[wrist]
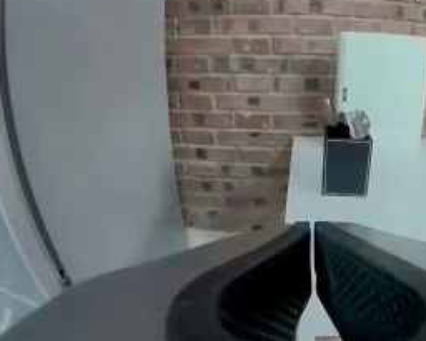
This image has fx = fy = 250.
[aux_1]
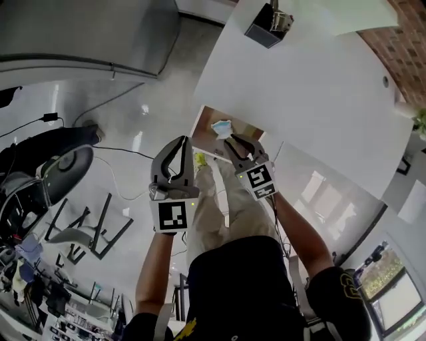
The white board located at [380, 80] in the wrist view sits 45.7 centimeters from the camera.
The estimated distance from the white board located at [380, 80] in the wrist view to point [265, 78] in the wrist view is 32.1 centimeters.
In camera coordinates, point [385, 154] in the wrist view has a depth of 53.1 centimeters.
